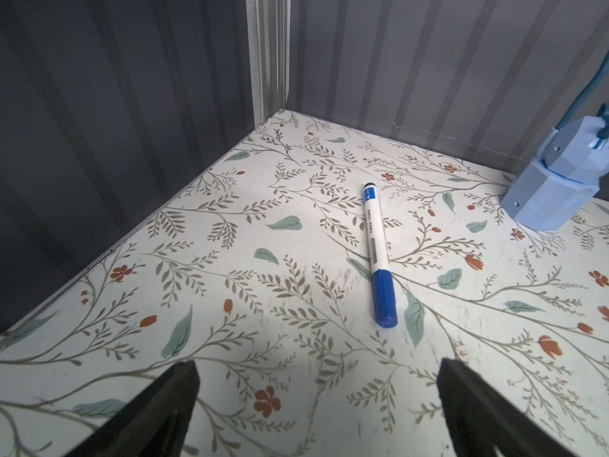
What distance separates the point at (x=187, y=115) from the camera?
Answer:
11.9 inches, roughly.
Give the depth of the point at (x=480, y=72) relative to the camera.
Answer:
It's roughly 12.5 inches from the lens.
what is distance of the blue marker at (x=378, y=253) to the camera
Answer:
8.1 inches, roughly.
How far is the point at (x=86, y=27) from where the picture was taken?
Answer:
Somewhere near 7.5 inches.
